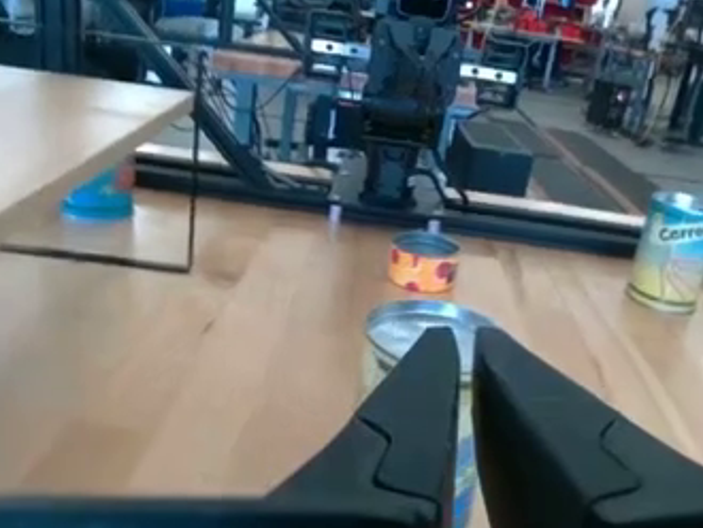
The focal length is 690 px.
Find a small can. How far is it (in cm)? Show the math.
Location: (682, 226)
Opposite edges: (660, 307), (691, 194)
Apparent size = sqrt((691 - 660)^2 + (307 - 194)^2) = 117 px
Actual size ≈ 11.0 cm
Distance = focal length * actual size / apparent size = 690 * 11.0 / 117 = 64.9 cm
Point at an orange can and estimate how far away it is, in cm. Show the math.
Location: (422, 258)
Opposite edges: (390, 258), (457, 265)
Apparent size = sqrt((457 - 390)^2 + (265 - 258)^2) = 67 px
Actual size ≈ 6.0 cm
Distance = focal length * actual size / apparent size = 690 * 6.0 / 67 = 61.8 cm
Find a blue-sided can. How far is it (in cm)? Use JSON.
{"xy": [403, 318], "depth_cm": 33.3}
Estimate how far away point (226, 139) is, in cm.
74.1
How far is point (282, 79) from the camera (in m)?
2.022
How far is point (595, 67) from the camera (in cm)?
541.1
